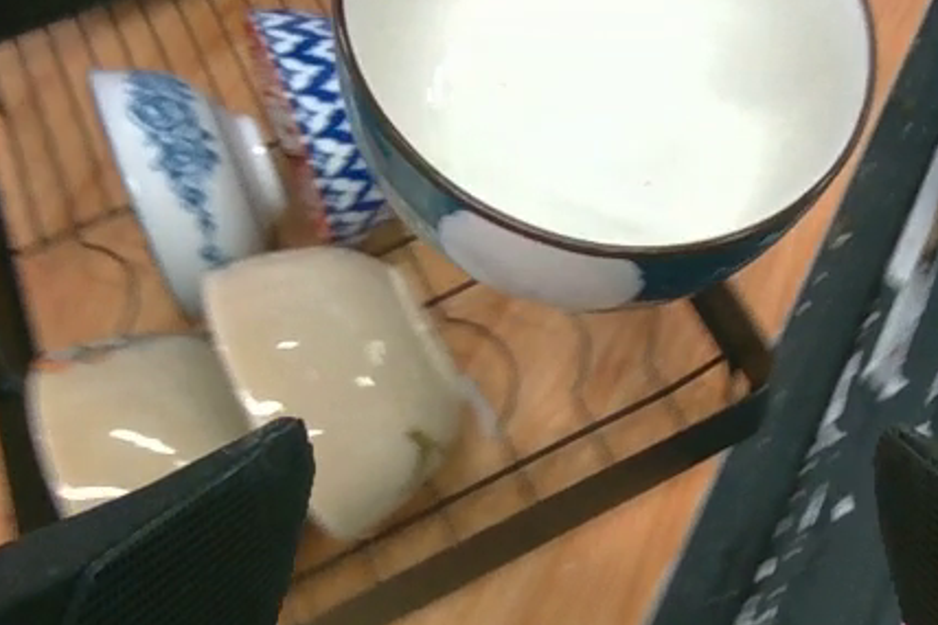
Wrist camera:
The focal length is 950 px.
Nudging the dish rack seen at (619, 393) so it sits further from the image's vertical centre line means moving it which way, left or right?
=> right
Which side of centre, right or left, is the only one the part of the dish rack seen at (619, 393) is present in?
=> right
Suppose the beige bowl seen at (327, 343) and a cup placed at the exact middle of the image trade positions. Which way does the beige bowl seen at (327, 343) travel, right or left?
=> right
